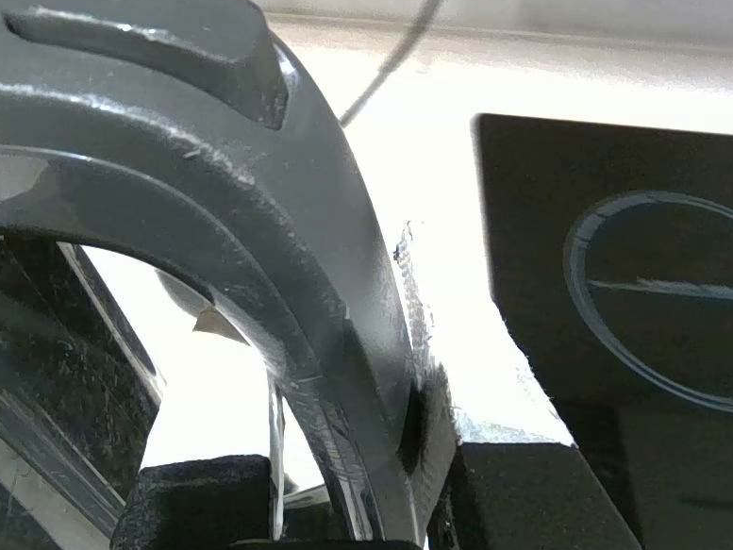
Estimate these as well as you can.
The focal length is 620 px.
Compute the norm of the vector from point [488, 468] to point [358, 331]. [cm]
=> 2.3
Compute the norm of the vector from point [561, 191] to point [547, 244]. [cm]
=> 6.0
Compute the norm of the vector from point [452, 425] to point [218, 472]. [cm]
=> 3.1
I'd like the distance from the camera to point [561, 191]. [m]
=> 0.527
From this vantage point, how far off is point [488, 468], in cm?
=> 7.5
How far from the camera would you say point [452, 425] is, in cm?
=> 8.2
